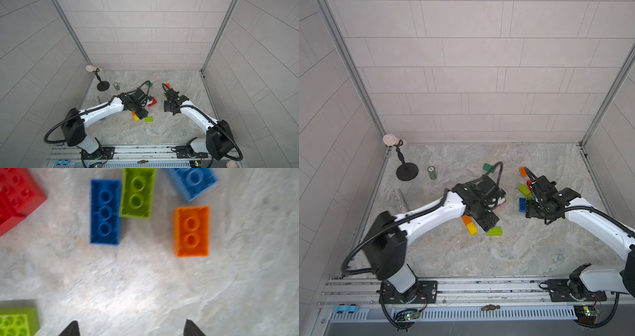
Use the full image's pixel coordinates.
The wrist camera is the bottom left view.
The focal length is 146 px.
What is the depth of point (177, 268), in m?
0.18
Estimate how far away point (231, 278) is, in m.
0.17
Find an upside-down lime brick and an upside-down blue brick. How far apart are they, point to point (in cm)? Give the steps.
Upside-down lime brick: pixel (137, 192), depth ~ 15.4 cm
Upside-down blue brick: pixel (105, 211), depth ~ 16.0 cm
Offset in the image plane ~ 3.9 cm
Depth offset = 16.0 - 15.4 = 0.6 cm
Total distance = sqrt(offset in the image plane**2 + depth offset**2) = sqrt(3.9**2 + 0.6**2) = 3.9 cm
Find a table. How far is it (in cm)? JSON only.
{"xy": [119, 304], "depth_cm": 18.9}
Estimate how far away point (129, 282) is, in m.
0.18
